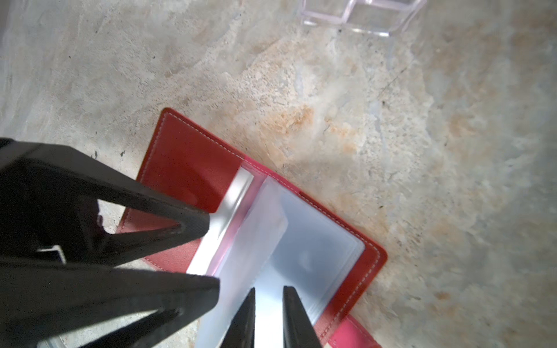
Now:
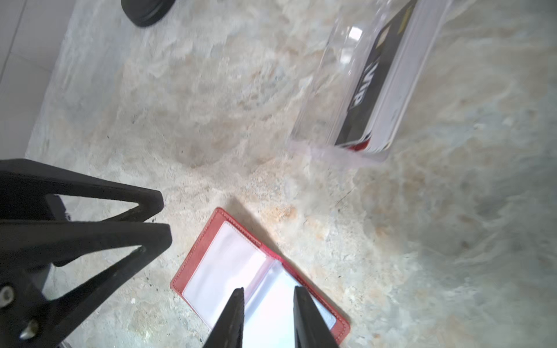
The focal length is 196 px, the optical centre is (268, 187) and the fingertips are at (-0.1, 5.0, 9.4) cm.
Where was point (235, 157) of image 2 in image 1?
[223, 51]
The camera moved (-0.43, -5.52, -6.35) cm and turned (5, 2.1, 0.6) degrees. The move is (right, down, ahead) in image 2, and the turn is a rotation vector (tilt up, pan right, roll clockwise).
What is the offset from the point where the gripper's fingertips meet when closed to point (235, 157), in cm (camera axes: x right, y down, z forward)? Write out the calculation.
In image 1: (223, 51)
Lens distortion: small
Without the rotation = (223, 51) rotated by (-5, -2.1, -0.6) degrees = (217, 74)
Disparity in y = 74 - 157 = -83 px
Pixels from centre = 74 - 187 = -113 px
Depth = (focal length * move down - pixels from centre * move ahead) / disparity = (196 * (-5.52) - (-113) * (-6.35)) / (-83) = (-1081.92 - 717.55) / (-83) = -1799.47 / (-83) = 21.7 cm
Right of the camera ≈ -3.7 cm
Down from the camera ≈ -3.1 cm
Offset = (right, down, depth) - fingertips = (-3.7, -3.1, 21.7) - (-0.1, 5.0, 9.4) = (-3.6, -8.1, 12.3) cm
If I closed now, would that point be between the fingertips? no
